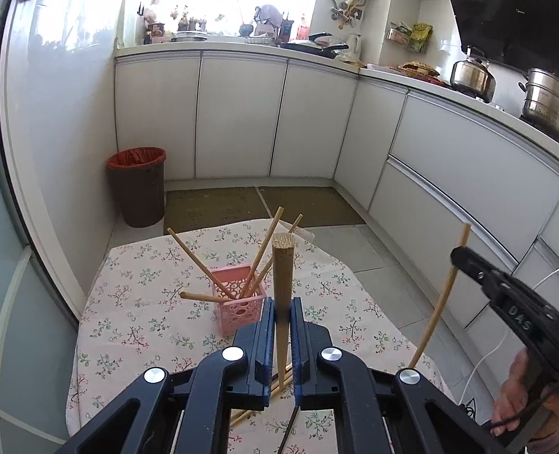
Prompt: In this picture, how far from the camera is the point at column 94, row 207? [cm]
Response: 76.0 cm.

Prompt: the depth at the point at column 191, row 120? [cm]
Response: 107.2 cm.

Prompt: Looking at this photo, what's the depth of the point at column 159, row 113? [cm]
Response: 99.2 cm.

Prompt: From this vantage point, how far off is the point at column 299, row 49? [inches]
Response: 44.9 in.

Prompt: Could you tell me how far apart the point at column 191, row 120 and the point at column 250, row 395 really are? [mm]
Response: 1224 mm.

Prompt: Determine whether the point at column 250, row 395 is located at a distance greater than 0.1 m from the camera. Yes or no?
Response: No.

